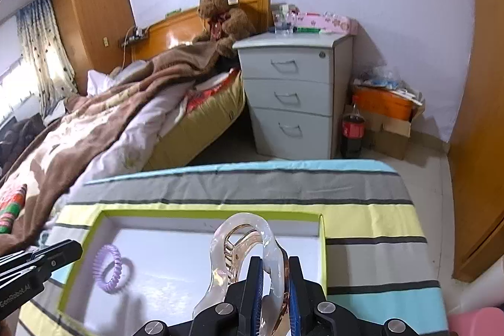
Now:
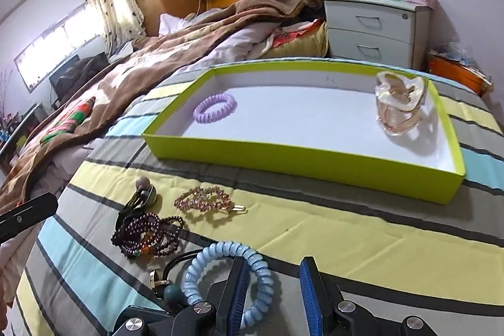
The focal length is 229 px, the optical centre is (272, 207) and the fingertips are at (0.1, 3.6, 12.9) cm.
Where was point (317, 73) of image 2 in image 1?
[194, 220]
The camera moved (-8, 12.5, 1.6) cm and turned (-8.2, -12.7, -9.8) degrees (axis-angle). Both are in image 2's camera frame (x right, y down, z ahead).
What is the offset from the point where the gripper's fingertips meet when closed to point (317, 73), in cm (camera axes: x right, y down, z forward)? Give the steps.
Match in image 1: (194, 220)
Lens distortion: too large to triangulate
Depth ≈ 23.0 cm
Right of the camera ≈ 5.3 cm
Down from the camera ≈ -15.6 cm
From the fingertips = (right, down, depth) - fingertips = (5.3, -15.6, 23.0) - (0.1, 3.6, 12.9) = (5.2, -19.2, 10.1) cm
Is that point where the fingertips would close? no
